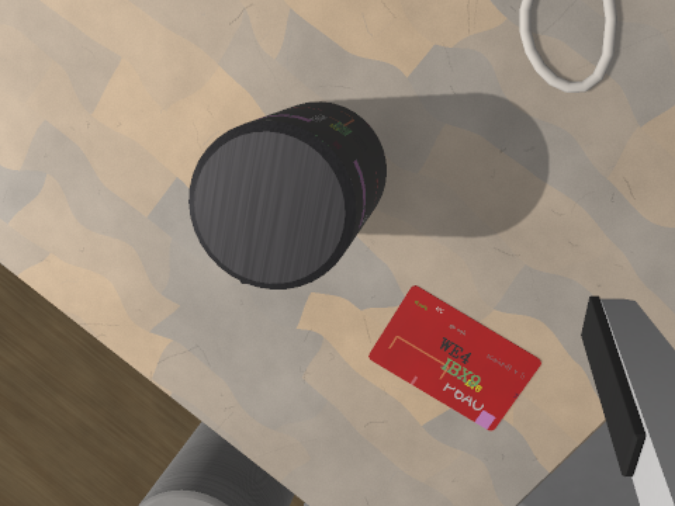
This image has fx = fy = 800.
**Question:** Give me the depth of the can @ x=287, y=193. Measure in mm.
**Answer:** 335 mm

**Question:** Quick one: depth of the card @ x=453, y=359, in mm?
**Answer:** 457 mm

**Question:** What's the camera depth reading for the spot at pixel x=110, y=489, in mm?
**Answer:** 882 mm

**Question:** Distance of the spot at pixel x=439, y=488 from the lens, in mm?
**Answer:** 481 mm

